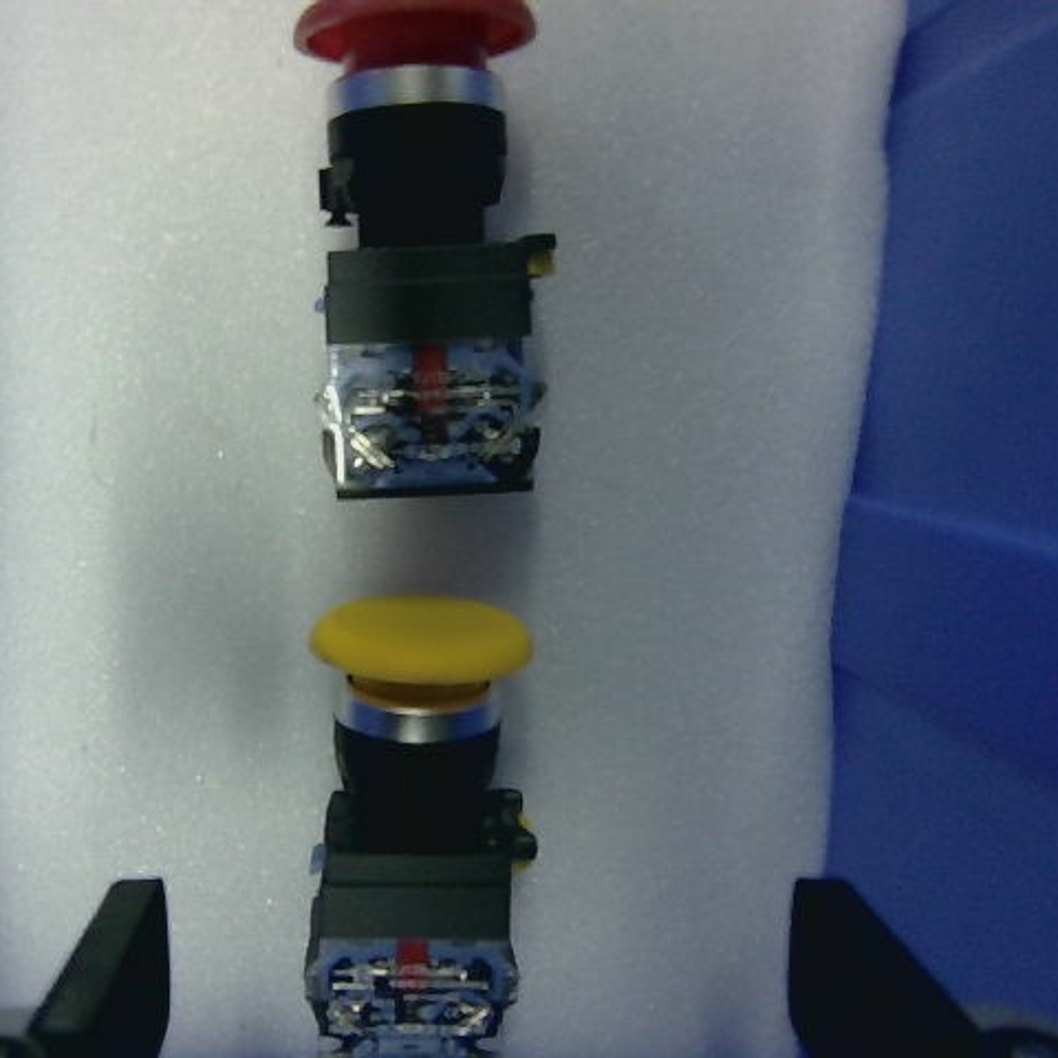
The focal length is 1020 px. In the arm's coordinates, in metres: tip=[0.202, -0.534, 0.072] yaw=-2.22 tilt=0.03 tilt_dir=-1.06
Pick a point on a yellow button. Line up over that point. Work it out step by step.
Yellow button: pixel (395, 638)
Where the gripper would land: (482, 866)
Offset right in the picture: about -0.014 m
Offset up in the picture: about 0.038 m
Picture right, in the arm's axes = (cos(yaw), sin(yaw)) = (cos(-2.22), sin(-2.22)) = (-0.605, -0.797)
Picture up, in the arm's axes = (-sin(yaw), cos(yaw)) = (0.797, -0.605)
Move = offset right * picture right + offset up * picture up = -0.014 * (-0.605, -0.797) + 0.038 * (0.797, -0.605) = (0.039, -0.012) m
New position = tip + move = (0.202, -0.534) + (0.039, -0.012) = (0.241, -0.546) m
Distance to move = sqrt(0.039^2 + (-0.012)^2) = 0.041 m
Lined up before moving (within 0.02 m)? 0.041 >= 0.02, so no
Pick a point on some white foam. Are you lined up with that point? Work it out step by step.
White foam: pixel (162, 541)
Where the gripper would land: (482, 866)
Offset right in the picture: about -0.058 m
Offset up in the picture: about 0.054 m
Picture right, in the arm's axes = (cos(yaw), sin(yaw)) = (cos(-2.22), sin(-2.22)) = (-0.605, -0.797)
Picture up, in the arm's axes = (-sin(yaw), cos(yaw)) = (0.797, -0.605)
Move = offset right * picture right + offset up * picture up = -0.058 * (-0.605, -0.797) + 0.054 * (0.797, -0.605) = (0.078, 0.014) m
New position = tip + move = (0.202, -0.534) + (0.078, 0.014) = (0.280, -0.520) m
Distance to move = sqrt(0.078^2 + 0.014^2) = 0.079 m
Lined up (within 0.02 m)? 0.079 >= 0.02, so no
